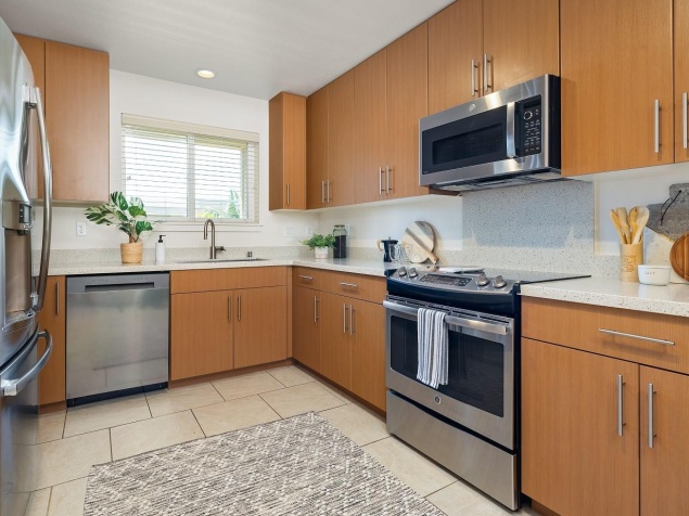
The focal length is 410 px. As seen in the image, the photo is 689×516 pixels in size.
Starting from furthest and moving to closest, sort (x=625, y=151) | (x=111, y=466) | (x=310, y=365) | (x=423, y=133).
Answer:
(x=310, y=365), (x=423, y=133), (x=111, y=466), (x=625, y=151)

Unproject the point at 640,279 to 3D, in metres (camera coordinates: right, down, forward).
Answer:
(1.20, 0.08, 1.70)

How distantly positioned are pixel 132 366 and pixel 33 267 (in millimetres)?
1511

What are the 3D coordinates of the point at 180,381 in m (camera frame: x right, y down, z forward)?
(-1.25, 0.93, 3.07)

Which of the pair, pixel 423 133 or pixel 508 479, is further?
pixel 423 133

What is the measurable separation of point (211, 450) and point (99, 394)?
3.66 ft

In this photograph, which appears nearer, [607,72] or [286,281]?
[607,72]

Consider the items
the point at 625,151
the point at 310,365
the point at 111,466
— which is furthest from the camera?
the point at 310,365

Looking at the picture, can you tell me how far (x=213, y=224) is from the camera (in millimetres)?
3536

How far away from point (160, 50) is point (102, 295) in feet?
5.81

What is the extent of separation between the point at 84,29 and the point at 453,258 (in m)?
2.84

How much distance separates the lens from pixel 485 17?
2.10 meters

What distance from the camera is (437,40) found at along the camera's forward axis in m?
2.38

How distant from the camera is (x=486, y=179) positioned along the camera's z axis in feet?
7.15

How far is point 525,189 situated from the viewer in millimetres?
2337

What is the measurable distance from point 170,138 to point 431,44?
91.3 inches

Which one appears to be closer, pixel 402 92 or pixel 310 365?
pixel 402 92

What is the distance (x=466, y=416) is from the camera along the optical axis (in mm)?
1888

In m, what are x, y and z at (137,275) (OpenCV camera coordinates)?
(-1.47, 0.12, 2.81)

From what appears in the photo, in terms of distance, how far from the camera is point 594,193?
2.04m

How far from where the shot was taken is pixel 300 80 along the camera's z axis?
134 inches

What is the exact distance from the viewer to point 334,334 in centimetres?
294

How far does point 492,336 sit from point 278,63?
251cm
